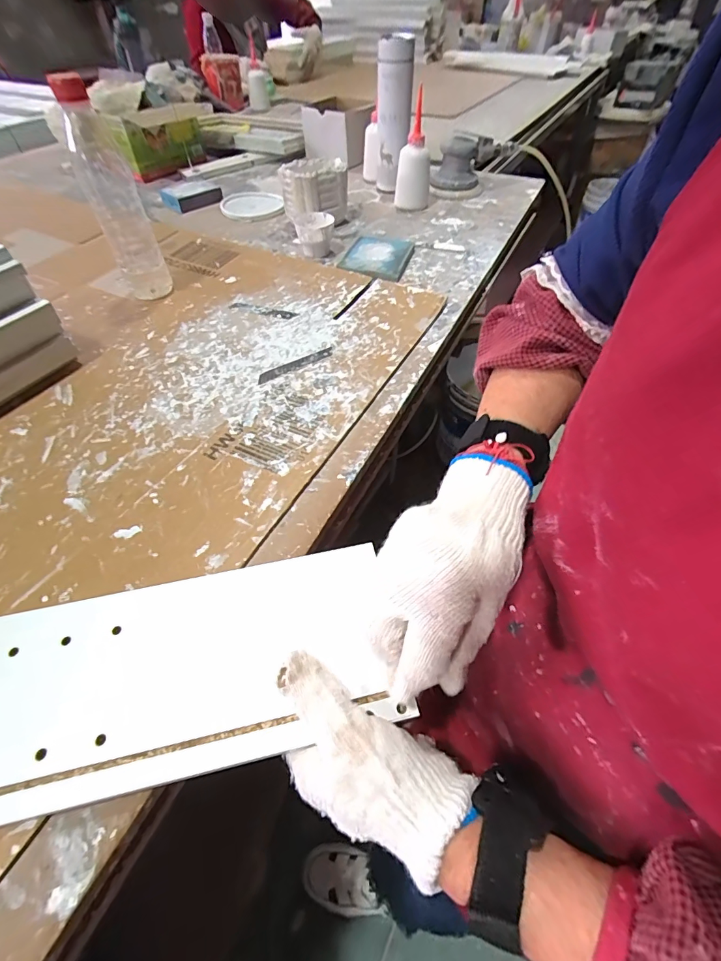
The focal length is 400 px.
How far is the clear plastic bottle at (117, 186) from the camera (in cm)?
50.0
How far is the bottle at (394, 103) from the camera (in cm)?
77.5
